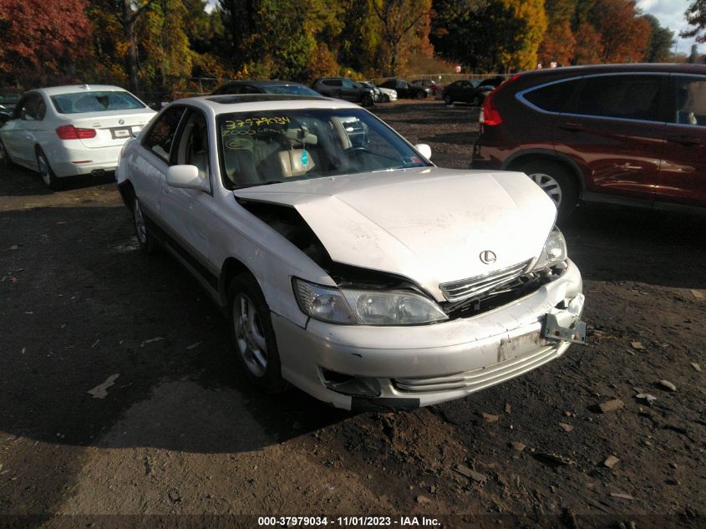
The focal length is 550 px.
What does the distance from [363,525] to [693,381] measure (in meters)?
2.26

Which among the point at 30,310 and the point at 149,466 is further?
the point at 30,310

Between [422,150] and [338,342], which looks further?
[422,150]

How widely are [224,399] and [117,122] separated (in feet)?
22.3

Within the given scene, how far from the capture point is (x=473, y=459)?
8.87ft

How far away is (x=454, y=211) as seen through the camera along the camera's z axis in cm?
305

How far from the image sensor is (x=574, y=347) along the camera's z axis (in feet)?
12.2

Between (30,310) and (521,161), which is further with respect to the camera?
(521,161)

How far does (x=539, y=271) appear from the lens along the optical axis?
10.1 ft

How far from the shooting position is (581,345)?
12.3ft

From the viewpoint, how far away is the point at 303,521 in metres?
2.37

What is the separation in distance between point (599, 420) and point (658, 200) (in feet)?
11.5

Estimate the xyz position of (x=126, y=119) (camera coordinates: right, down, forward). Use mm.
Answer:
(-3539, -2272, 8656)

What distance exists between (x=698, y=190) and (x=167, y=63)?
29416 millimetres

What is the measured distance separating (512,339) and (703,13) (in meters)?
29.1

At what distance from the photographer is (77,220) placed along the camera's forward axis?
7293 mm

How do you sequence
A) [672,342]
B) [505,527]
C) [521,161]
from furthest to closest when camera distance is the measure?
[521,161]
[672,342]
[505,527]

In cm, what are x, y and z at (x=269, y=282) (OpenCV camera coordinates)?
(-43, 9, 286)

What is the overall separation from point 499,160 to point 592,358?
11.8 ft

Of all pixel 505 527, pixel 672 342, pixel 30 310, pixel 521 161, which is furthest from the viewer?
pixel 521 161

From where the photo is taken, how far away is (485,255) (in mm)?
2787

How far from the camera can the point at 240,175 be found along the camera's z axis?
3648mm

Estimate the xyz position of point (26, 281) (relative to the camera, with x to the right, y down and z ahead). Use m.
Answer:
(-3.05, 0.16, 5.17)
